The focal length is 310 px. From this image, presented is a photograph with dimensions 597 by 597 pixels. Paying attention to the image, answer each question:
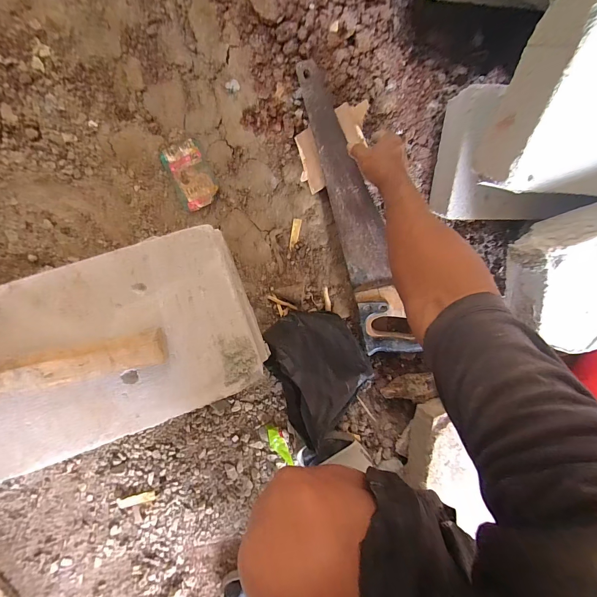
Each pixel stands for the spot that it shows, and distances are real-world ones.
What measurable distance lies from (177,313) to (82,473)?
1.421 ft

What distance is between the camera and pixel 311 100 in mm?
507

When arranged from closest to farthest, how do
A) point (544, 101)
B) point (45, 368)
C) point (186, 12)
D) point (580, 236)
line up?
1. point (45, 368)
2. point (544, 101)
3. point (580, 236)
4. point (186, 12)

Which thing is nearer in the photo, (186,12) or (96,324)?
(96,324)

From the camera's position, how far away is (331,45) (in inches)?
19.92

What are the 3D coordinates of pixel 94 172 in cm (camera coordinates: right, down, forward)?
(-35.6, -22.0, 54.9)

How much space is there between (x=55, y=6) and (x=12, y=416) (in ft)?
2.130

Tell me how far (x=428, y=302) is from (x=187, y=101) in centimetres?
53.2

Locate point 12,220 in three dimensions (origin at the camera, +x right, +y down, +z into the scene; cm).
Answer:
(-48.5, -13.2, 53.2)

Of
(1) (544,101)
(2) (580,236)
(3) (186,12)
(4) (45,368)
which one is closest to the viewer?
(4) (45,368)

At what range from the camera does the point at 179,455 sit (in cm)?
57.9

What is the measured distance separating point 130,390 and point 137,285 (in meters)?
0.116

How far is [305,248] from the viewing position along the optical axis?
0.594 meters

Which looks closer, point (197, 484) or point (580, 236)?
point (580, 236)

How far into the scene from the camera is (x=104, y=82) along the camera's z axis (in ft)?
1.787

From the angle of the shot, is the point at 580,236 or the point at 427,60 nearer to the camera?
the point at 580,236

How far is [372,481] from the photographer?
0.328 metres

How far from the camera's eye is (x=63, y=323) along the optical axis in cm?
33.6

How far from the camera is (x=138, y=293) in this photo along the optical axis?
1.147 ft

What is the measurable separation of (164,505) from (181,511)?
0.033 meters

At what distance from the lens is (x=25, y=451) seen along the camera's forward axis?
0.336 m

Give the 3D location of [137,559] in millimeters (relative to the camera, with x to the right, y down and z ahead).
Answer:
(-295, 477, 576)

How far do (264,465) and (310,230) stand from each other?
458 millimetres
